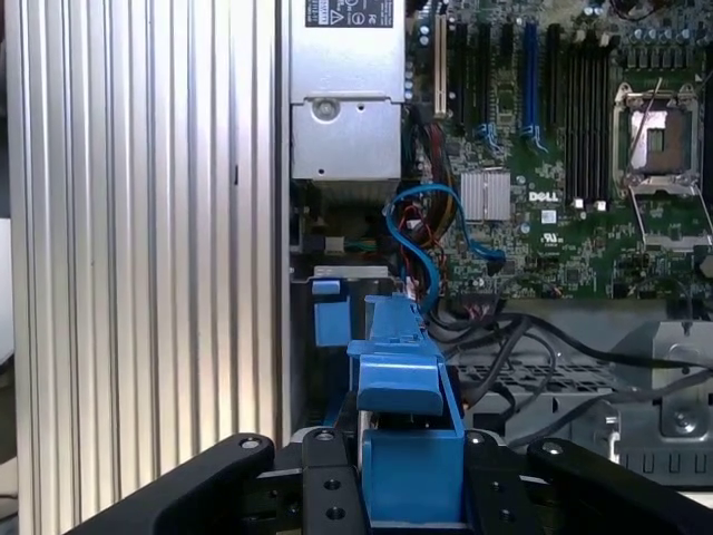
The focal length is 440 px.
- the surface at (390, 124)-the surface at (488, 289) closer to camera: The surface at (390, 124).
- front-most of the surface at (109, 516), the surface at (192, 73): The surface at (109, 516).
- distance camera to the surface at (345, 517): 82 millimeters.
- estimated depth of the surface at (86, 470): 410 millimeters.
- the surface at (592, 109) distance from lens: 391 millimeters.
